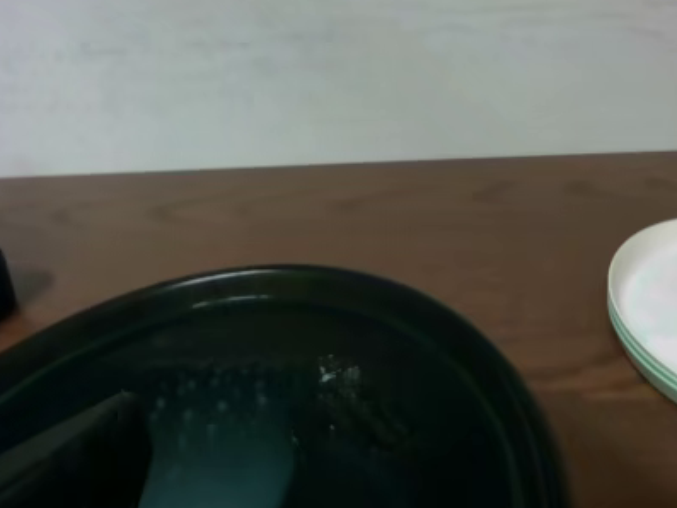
- depth reading for the point at (551, 98): 53.7 cm
- the black tray near (382, 358) range from camera: 34.7 cm
- closest to lens, the table near (538, 241) or the point at (379, 140): the table near (538, 241)
- Euclidean the black tray near (382, 358)–the table near (538, 241): 17.7 cm
- measured depth of the point at (113, 198): 63.8 cm
